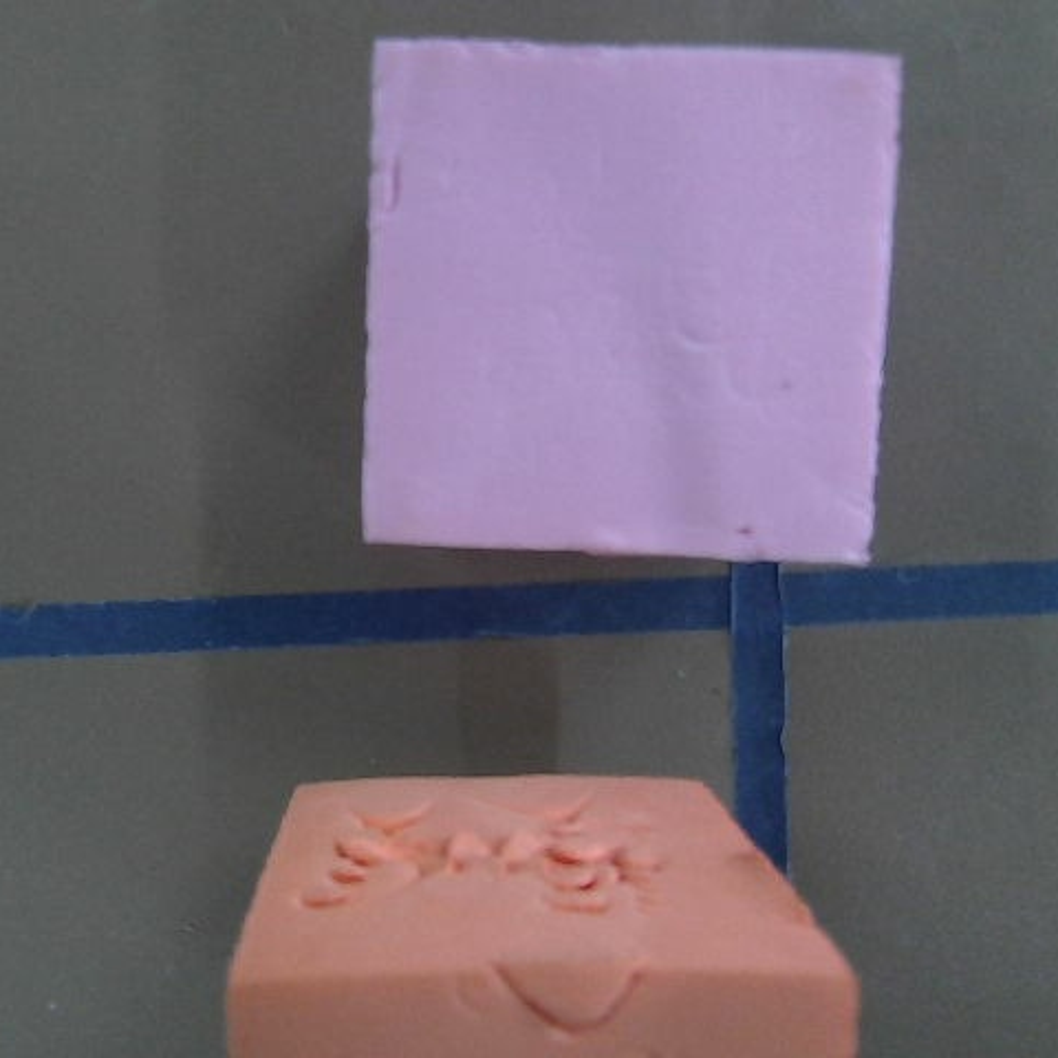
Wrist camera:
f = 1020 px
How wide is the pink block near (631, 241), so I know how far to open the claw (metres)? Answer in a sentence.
I'd estimate 0.061 m.

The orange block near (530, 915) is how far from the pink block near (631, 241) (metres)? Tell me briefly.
Around 0.078 m, point to point.

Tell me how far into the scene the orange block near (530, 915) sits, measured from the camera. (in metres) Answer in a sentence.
That's 0.113 m.

